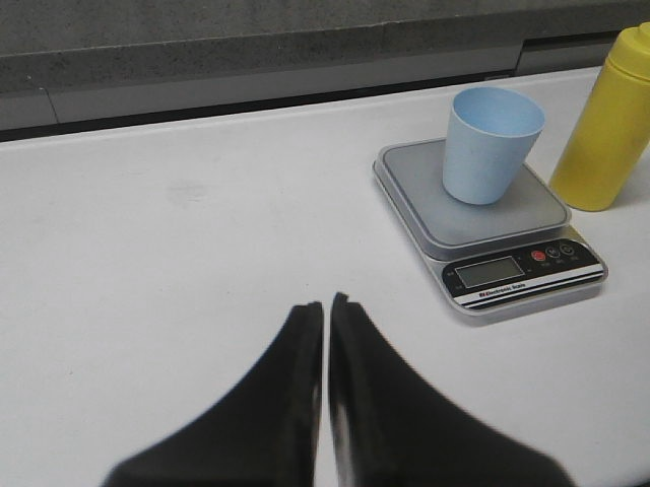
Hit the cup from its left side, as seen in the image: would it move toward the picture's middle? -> no
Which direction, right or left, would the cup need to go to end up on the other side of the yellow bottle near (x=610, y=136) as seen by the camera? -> right
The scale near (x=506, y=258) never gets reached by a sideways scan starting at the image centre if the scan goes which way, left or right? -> left
